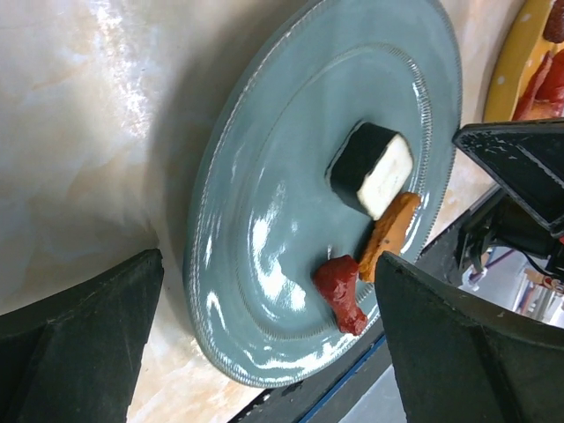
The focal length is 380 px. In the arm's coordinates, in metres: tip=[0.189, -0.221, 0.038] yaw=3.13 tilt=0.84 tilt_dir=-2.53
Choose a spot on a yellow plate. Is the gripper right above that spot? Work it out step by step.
Yellow plate: pixel (524, 46)
Spot straight below the gripper: (230, 241)
Gap right in the image ≈ 0.287 m
Gap up in the image ≈ 0.078 m
Image right, in the arm's axes = (cos(yaw), sin(yaw)) = (cos(3.13), sin(3.13)) = (-1.000, 0.012)
Image up, in the arm's axes = (-sin(yaw), cos(yaw)) = (-0.012, -1.000)
Move = gap right × image right + gap up × image up = 0.287 × (-1.000, 0.012) + 0.078 × (-0.012, -1.000) = (-0.288, -0.075) m
Goal = tip + move = (0.189, -0.221) + (-0.288, -0.075) = (-0.099, -0.296) m
Length of the move = √((-0.288)² + (-0.075)²) = 0.298 m
Lined up (within 0.02 m)? 0.298 ≥ 0.02, so no
